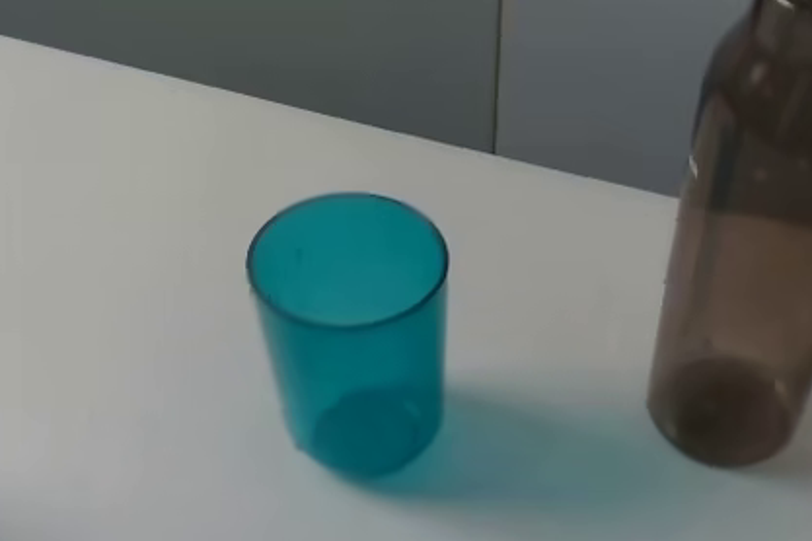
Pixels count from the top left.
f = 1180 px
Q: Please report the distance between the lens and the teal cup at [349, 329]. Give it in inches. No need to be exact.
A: About 15 in.
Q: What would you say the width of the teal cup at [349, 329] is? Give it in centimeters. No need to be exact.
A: About 6 cm.
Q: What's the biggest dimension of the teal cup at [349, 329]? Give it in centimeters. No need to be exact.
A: About 11 cm.
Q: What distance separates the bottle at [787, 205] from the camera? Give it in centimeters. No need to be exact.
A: About 36 cm.
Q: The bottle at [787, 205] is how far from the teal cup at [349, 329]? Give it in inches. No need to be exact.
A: About 6 in.
